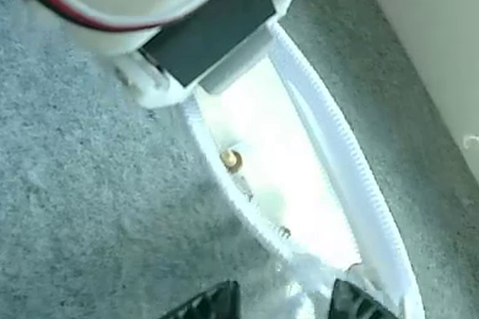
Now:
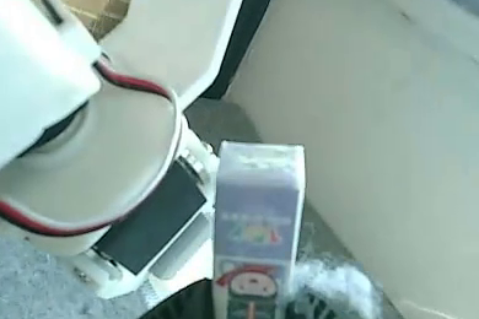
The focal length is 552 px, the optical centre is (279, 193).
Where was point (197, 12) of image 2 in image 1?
out of view
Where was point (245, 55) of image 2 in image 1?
out of view
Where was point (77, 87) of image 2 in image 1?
out of view
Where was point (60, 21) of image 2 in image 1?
out of view
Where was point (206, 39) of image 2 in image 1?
out of view
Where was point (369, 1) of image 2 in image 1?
out of view
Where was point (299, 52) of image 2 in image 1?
out of view
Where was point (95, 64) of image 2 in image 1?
out of view
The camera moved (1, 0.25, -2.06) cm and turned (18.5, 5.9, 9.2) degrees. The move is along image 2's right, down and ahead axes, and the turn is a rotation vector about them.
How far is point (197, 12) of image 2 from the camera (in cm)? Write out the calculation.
Same point in image 1: out of view, so can't triangulate
Depth by eye ≈ 14.1 cm
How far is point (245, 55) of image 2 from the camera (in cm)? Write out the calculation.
Same point in image 1: out of view, so can't triangulate
Depth by eye ≈ 76.8 cm
